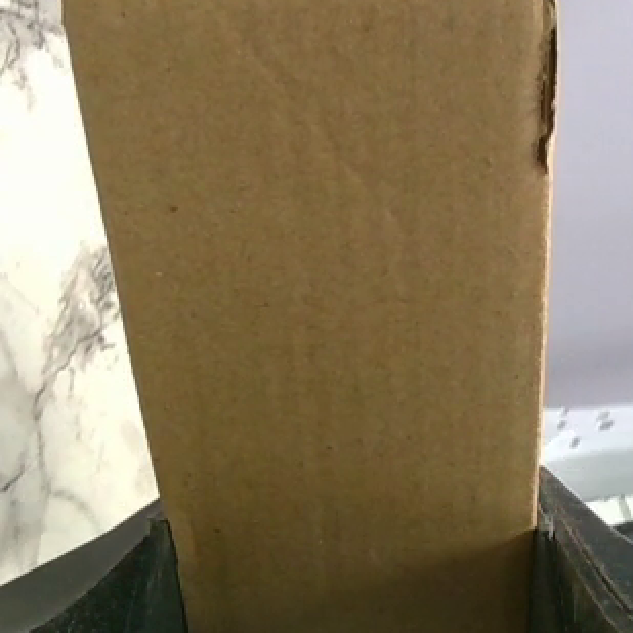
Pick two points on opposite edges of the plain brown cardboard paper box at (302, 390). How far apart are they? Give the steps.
Actual size ≈ 4.9 cm
Endpoints: (147, 424), (543, 339)
Size in pixels = √((543 - 147)² + (424 - 339)²) = 405 px
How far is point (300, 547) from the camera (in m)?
0.106
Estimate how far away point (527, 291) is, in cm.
9.3
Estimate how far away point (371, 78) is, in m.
0.082
